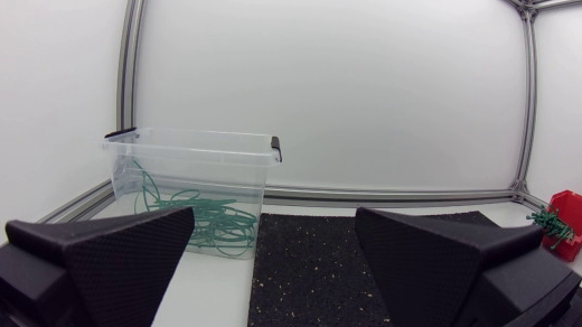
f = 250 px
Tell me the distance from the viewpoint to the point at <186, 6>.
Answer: 52.2 cm.
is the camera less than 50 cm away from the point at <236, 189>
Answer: Yes.
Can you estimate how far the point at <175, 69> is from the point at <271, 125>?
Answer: 28.8 cm.
